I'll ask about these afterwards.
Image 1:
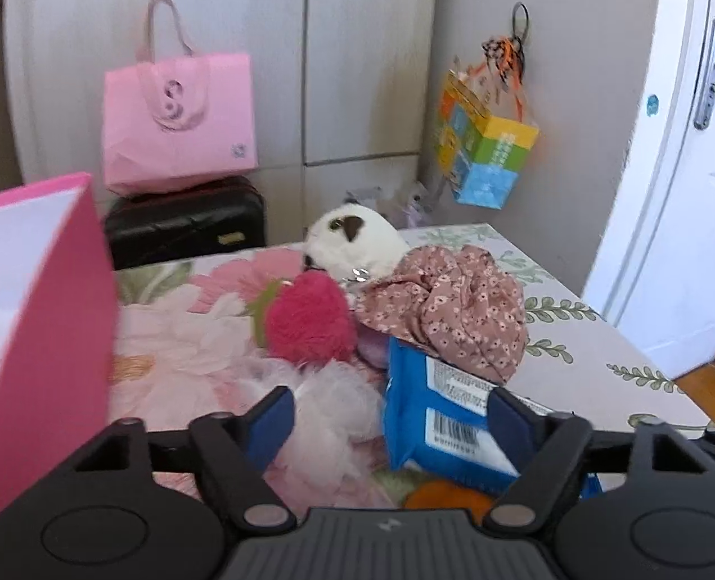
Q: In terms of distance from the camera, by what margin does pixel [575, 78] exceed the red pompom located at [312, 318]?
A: approximately 36.3cm
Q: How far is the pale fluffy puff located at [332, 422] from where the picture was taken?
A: approximately 19.2cm
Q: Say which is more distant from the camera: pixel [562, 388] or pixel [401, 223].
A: pixel [401, 223]
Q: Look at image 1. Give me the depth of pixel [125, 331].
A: approximately 28.4cm
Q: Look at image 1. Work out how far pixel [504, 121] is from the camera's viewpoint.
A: approximately 67.1cm
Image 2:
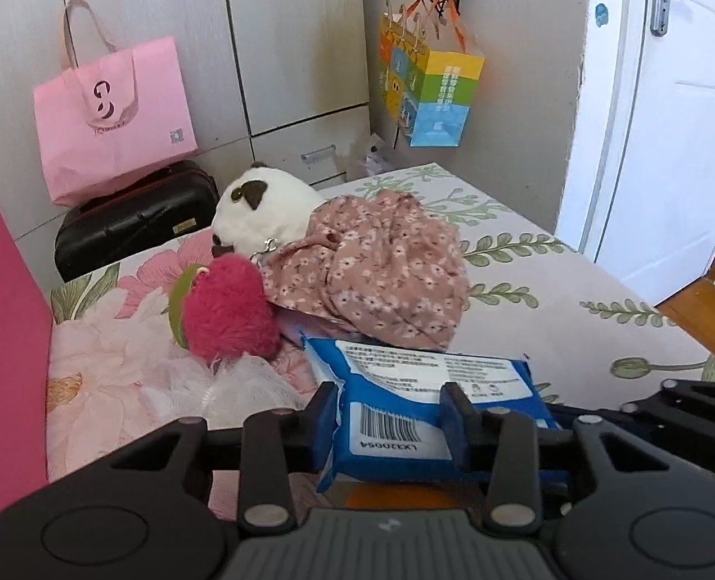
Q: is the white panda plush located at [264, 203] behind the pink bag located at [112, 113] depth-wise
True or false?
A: false
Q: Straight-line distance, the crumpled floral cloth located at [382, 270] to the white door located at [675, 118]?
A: approximately 81.3cm
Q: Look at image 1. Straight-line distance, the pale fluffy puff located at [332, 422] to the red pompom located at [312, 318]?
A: approximately 6.1cm
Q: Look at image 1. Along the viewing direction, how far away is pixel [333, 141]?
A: approximately 102.1cm
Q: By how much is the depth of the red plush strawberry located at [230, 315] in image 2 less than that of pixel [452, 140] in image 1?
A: 63.3cm
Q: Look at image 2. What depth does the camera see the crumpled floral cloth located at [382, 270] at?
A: approximately 18.4cm
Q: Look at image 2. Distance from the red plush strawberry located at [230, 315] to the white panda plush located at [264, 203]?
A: approximately 8.3cm
